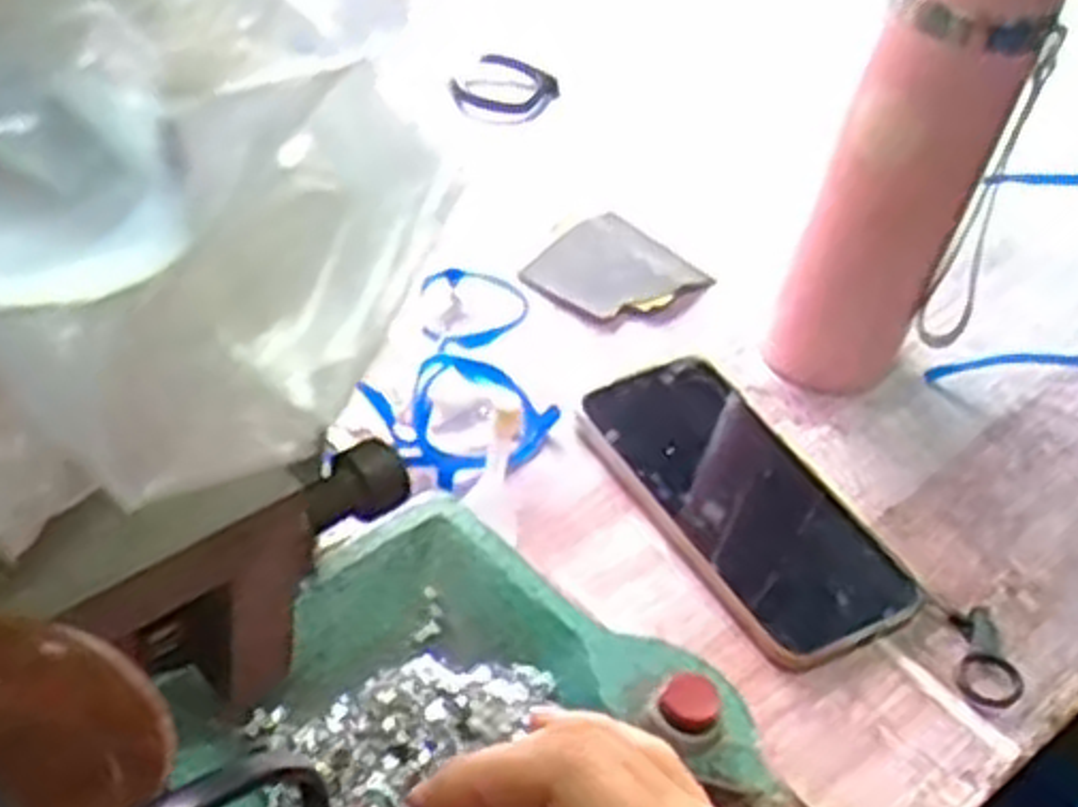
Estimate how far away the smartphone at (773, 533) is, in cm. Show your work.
Edge pixels: (622, 377), (867, 643)
Physical size across the line of sight ≈ 15.7 cm
Apparent size = sqrt((867 - 622)^2 + (643 - 377)^2) = 362 px
Focal length ≈ 1340 px
Depth = focal length * physical size / apparent size = 1340 * 15.7 / 362 = 58.1 cm
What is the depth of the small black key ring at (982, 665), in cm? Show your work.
Edge pixels: (955, 612), (1004, 711)
Physical size across the line of sight ≈ 4.5 cm
Apparent size = sqrt((1004 - 955)^2 + (711 - 612)^2) = 110 px
Depth = focal length * physical size / apparent size = 1340 * 4.5 / 110 = 54.8 cm
